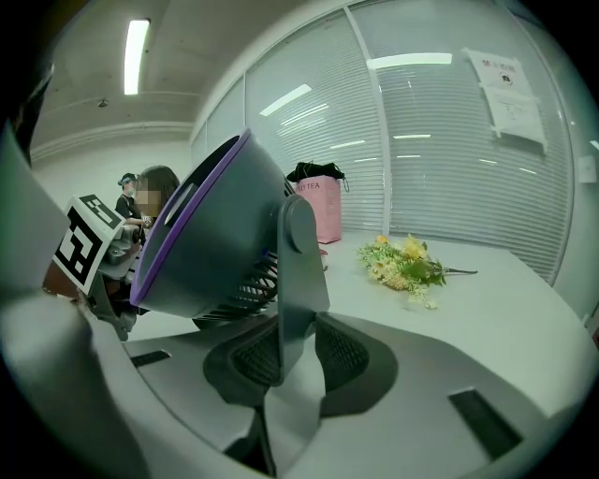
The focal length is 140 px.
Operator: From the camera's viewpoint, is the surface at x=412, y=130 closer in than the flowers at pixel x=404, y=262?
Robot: no
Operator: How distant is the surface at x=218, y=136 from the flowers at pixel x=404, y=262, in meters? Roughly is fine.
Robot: Somewhere around 2.19m.
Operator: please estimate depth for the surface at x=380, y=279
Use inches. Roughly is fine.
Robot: Maybe 11in.
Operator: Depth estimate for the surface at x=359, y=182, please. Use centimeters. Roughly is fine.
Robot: Estimated at 65cm.
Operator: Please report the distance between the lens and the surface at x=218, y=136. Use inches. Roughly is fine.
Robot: I'd say 54in.
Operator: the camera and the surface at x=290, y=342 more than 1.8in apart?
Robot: yes
